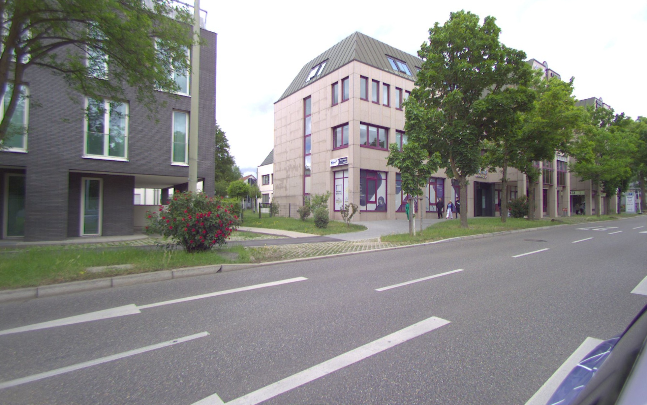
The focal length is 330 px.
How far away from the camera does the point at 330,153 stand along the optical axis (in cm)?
2572

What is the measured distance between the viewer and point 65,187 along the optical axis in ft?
45.9

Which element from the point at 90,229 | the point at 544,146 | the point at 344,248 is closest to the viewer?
the point at 344,248

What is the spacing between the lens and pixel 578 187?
1746 inches

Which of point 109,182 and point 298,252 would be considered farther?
point 109,182

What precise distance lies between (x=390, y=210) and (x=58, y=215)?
20057mm

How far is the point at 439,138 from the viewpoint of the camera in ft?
63.9

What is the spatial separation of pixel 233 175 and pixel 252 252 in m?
65.1

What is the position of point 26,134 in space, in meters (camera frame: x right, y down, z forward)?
(-11.82, -2.49, 13.53)

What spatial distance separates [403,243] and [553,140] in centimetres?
2014

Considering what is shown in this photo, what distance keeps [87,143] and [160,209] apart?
9.52 meters

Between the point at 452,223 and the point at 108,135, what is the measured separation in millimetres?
18246

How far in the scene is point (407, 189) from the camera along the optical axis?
1501cm

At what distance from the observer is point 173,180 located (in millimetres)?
19731

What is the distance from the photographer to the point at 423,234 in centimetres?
1378

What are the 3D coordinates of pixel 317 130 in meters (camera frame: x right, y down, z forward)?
(-0.11, -5.34, 27.17)

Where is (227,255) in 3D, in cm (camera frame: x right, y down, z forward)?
(-222, 134, 816)

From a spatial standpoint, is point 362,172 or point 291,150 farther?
point 291,150

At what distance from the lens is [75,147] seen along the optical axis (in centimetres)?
1425

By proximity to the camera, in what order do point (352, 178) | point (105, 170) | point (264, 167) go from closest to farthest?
point (105, 170) < point (352, 178) < point (264, 167)

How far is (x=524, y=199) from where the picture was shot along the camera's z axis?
93.7ft

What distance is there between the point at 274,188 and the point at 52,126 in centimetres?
2048
